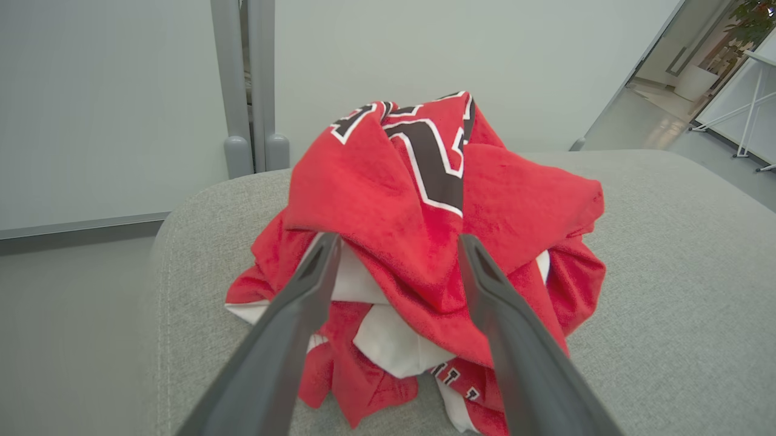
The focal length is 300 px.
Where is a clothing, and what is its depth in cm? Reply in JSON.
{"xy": [381, 191], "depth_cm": 12.9}
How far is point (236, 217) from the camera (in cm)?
25.4
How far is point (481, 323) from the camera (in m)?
0.09
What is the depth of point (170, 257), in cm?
23.3
